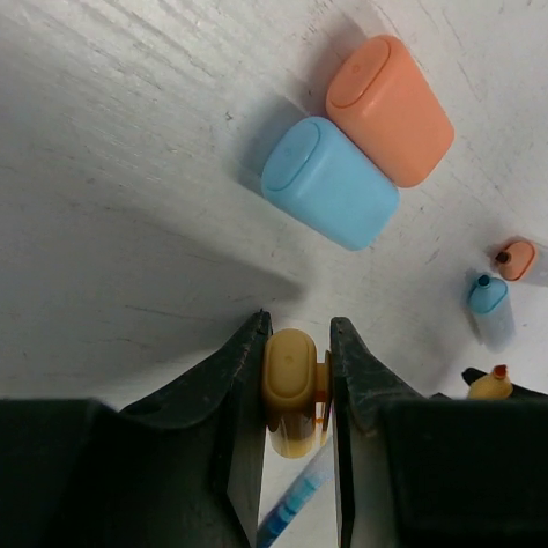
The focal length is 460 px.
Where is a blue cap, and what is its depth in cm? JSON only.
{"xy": [328, 183], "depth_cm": 10.7}
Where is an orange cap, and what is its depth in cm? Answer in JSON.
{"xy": [392, 108], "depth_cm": 10.7}
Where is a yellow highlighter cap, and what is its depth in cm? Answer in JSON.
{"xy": [291, 375], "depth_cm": 11.5}
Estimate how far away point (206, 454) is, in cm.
6.7
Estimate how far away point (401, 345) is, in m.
0.230
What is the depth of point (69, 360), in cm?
11.3
